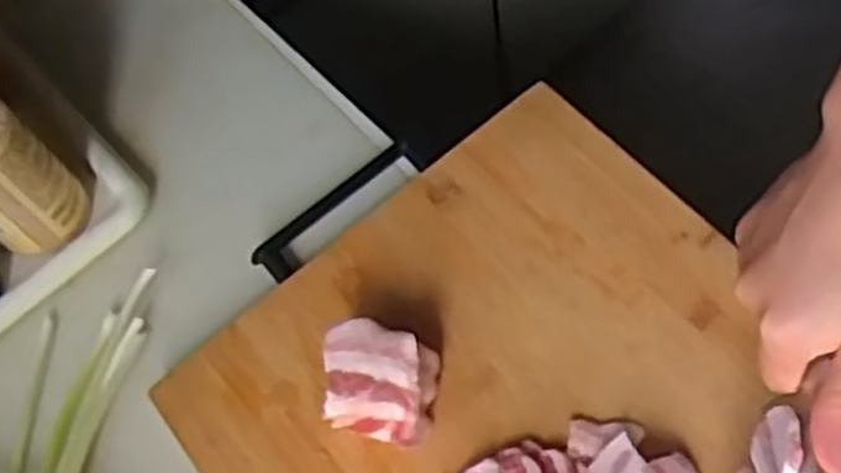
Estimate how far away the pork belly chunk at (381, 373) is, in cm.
47.0
